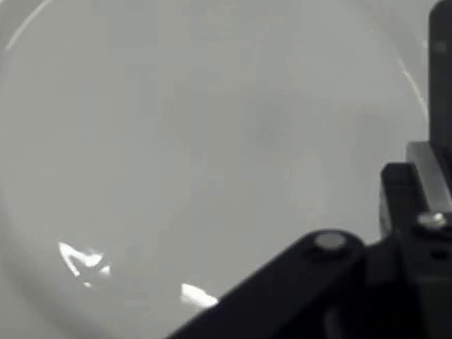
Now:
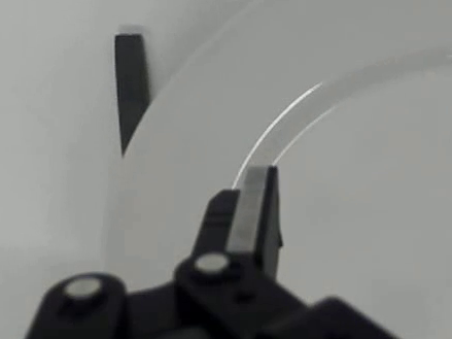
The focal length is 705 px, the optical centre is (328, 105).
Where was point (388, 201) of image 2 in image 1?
[136, 97]
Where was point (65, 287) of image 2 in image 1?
on the gripper
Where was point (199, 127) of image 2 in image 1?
out of view
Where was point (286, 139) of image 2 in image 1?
[17, 40]
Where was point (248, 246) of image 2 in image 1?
on the gripper
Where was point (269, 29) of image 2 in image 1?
out of view
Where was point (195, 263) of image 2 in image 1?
on the gripper
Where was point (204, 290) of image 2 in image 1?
on the gripper
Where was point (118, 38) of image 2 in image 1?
out of view
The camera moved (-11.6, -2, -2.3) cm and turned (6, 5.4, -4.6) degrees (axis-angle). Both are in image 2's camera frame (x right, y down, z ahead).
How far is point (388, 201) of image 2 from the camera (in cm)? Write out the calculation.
Match in image 1: (136, 97)
Lens distortion: small
Without the rotation = (136, 97) rotated by (-6, -5.4, 4.6) degrees = (60, 153)
Disparity in x = 60 - 388 = -328 px
Pixels from centre = 60 - 328 = -268 px
Depth = (focal length * move right - pixels from centre * move ahead) / disparity = (705 * (-11.6) - (-268) * (-2.3)) / (-328) = (-8178 - 616.4) / (-328) = -8794.4 / (-328) = 26.8 cm
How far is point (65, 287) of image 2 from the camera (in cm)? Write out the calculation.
Match in image 1: it moves with the camera, so can't triangulate
Depth ≈ 10.9 cm
